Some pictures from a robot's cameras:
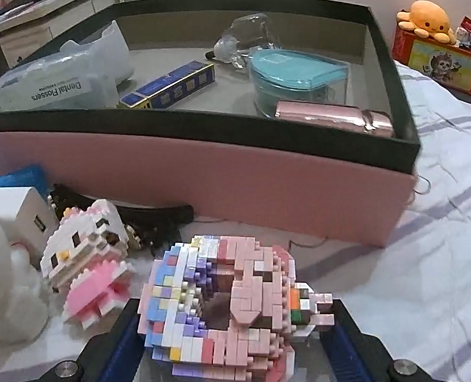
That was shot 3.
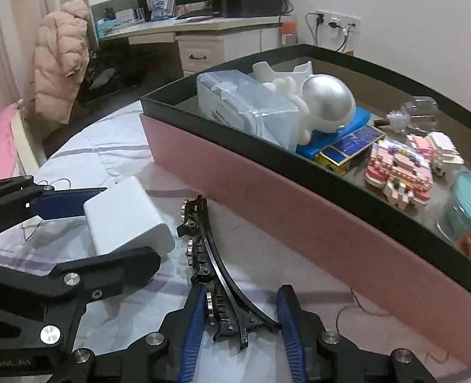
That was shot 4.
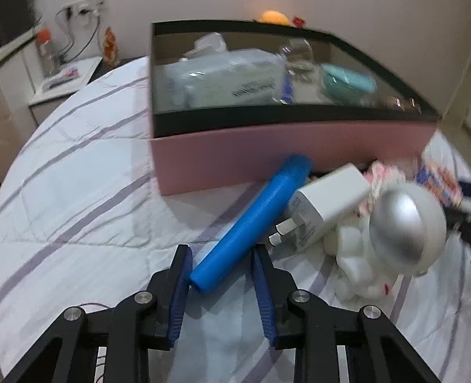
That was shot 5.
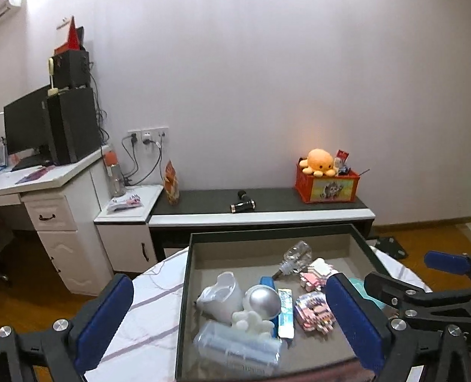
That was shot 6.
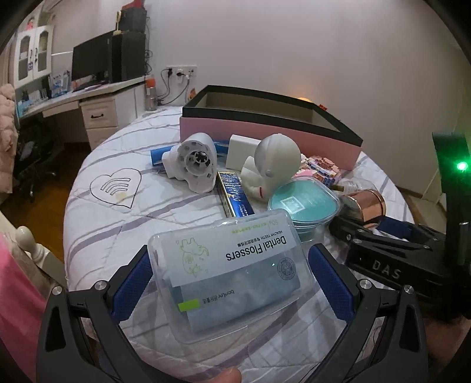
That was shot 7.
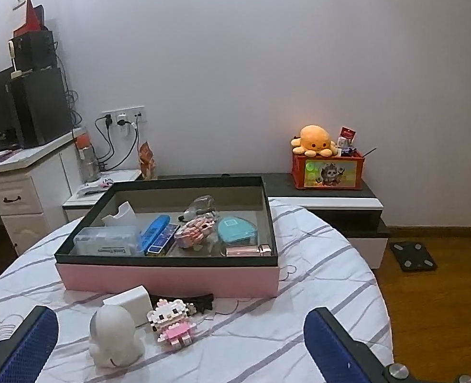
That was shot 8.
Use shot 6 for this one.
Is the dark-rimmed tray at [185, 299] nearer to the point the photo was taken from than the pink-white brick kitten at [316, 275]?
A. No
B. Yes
B.
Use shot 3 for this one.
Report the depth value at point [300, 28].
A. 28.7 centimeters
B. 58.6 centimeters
A.
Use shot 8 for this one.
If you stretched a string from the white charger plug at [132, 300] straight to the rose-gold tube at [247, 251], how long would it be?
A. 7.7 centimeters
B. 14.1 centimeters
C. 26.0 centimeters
B.
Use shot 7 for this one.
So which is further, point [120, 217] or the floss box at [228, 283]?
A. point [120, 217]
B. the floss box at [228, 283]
A.
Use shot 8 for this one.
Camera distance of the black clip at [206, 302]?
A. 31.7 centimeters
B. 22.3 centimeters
A.
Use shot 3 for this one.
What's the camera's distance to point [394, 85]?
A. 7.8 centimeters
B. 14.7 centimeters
B.
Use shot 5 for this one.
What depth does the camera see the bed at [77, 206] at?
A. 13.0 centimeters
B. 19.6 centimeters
A.
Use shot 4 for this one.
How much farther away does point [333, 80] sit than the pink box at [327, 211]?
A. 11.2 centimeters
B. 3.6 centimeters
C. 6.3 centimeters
C.
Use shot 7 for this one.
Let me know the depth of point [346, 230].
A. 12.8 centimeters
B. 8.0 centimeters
A.
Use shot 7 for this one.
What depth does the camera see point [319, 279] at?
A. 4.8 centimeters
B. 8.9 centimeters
B.
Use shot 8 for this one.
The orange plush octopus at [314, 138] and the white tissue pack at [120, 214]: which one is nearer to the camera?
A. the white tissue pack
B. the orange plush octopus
A.
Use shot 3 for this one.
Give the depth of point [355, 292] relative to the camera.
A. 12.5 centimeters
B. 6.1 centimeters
A.
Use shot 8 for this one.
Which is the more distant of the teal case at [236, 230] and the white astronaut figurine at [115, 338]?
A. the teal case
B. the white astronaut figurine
A.
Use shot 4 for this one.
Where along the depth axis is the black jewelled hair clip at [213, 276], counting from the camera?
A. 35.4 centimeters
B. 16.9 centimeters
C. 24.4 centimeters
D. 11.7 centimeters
D.
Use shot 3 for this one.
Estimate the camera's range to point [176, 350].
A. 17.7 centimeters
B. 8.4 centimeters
B.
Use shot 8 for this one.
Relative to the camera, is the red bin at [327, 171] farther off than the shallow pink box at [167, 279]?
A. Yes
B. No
A.
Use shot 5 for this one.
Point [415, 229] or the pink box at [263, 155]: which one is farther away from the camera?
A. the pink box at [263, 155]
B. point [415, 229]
A.
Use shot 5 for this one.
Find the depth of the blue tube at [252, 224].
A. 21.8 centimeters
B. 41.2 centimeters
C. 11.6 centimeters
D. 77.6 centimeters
C.
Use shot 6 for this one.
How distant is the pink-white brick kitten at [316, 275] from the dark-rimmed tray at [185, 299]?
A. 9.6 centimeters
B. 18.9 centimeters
B.
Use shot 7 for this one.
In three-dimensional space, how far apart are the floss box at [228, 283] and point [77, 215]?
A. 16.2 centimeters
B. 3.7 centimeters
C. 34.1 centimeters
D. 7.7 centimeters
A.
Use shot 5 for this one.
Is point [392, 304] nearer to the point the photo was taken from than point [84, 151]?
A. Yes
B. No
A.
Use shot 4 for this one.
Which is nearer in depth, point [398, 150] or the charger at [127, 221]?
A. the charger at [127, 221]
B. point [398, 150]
A.
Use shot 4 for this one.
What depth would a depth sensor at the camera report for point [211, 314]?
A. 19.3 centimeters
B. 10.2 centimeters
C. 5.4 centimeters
B.
